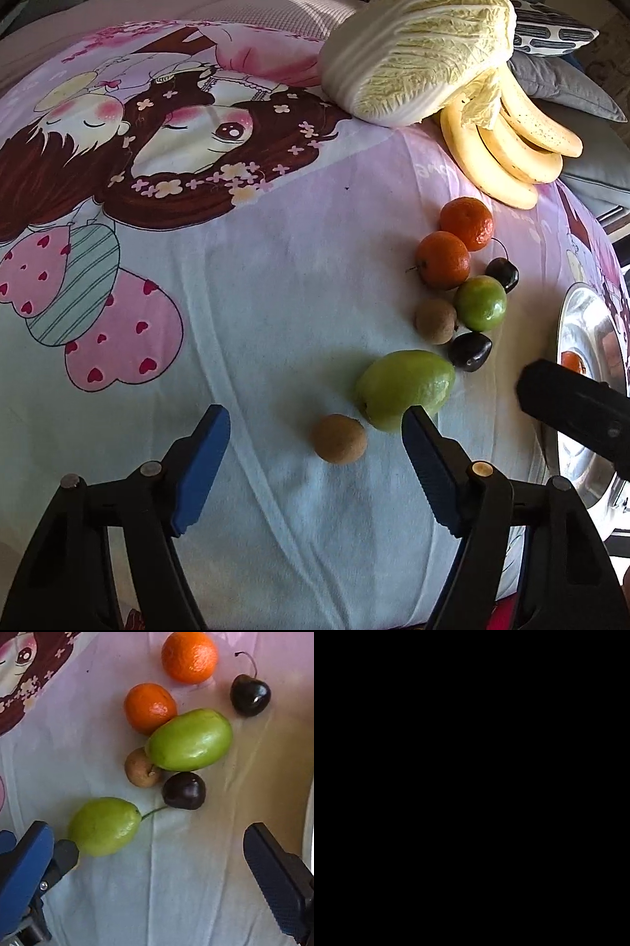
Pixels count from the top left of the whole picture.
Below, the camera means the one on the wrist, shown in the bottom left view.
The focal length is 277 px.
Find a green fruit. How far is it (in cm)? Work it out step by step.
Pixel: (188, 739)
Endpoints: (149, 758), (231, 725)
Apparent size = √((231 - 149)² + (758 - 725)²) = 88 px
True size ≈ 5.4 cm
Distance = focal length × true size / apparent size = 277 × 5.4 / 88 = 17.0 cm
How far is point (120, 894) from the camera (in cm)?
17.6
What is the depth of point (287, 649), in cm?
17.8
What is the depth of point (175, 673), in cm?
18.1
